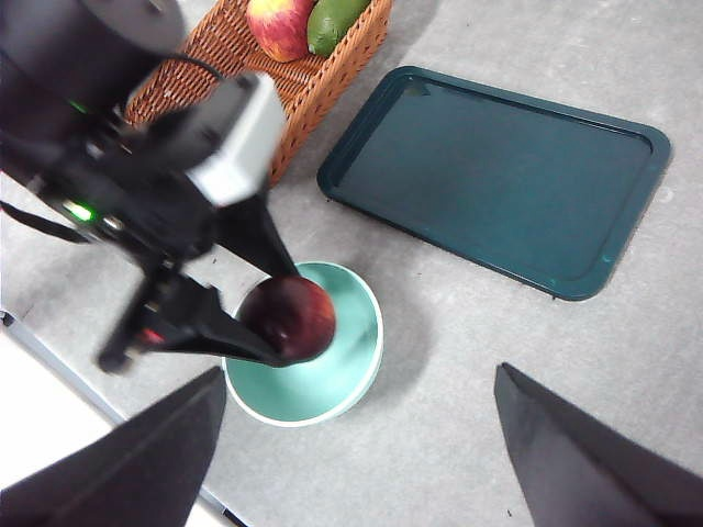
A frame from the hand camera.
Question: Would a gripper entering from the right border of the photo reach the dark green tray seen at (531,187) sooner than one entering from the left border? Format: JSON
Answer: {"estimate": "yes"}

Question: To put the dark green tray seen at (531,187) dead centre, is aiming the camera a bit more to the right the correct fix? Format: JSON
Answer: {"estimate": "yes"}

